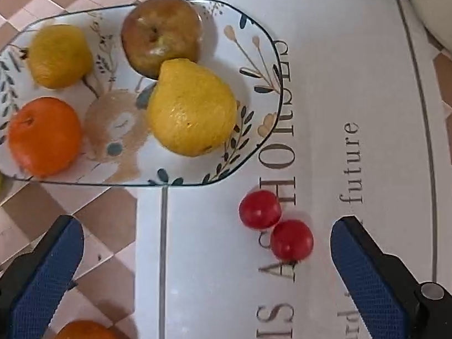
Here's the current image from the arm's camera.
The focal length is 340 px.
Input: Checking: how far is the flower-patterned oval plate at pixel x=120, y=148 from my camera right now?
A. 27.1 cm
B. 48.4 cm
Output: A
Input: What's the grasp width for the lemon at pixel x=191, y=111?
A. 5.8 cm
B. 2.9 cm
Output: A
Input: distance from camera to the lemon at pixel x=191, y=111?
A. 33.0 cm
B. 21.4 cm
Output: B
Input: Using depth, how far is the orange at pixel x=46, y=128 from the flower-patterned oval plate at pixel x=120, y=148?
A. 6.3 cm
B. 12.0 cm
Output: A
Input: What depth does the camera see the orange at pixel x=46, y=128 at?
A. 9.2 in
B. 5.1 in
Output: A
